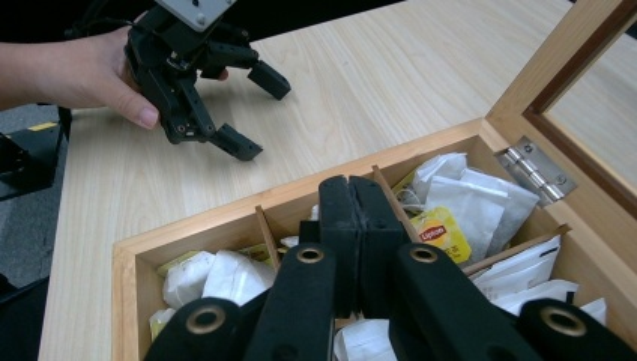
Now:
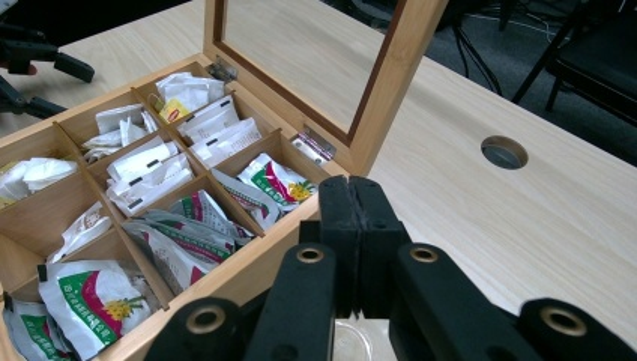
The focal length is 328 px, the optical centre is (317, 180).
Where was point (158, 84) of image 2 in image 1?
[420, 174]
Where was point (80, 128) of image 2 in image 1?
[285, 215]
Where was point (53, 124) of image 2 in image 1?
[256, 210]
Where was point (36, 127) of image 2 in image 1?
[234, 209]
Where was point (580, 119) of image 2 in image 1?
out of view
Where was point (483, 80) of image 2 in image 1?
out of view
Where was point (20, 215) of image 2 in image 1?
out of view
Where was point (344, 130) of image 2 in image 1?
out of view
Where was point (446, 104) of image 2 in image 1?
out of view
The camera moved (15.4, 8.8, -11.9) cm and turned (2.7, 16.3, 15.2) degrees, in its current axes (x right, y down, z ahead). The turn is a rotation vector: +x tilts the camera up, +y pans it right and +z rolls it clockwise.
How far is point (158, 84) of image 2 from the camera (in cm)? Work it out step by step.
In image 1: (420, 174)
Lens distortion: small
Corrected for the turn = (420, 174) rotated by (-2.7, -16.3, -15.2) degrees = (322, 176)
Shift in x = 322 - 158 = 164 px
Pixels from centre = 322 - 317 = 5 px
Depth = (focal length · move right - pixels from centre · move ahead) / shift = (328 · 15.4 - 5 · (-11.9)) / 164 = (5051.2 - (-59.5)) / 164 = 5110.7 / 164 = 31.2 cm
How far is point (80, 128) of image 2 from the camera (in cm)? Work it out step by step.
In image 1: (285, 215)
Lens distortion: small
Corrected for the turn = (285, 215) rotated by (-2.7, -16.3, -15.2) degrees = (200, 254)
Shift in y = 254 - 128 = 126 px
Pixels from centre = 254 - 180 = 74 px
Depth = (focal length · move down - pixels from centre · move ahead) / shift = (328 · 8.8 - 74 · (-11.9)) / 126 = (2886.4 - (-880.6)) / 126 = 3767 / 126 = 29.9 cm
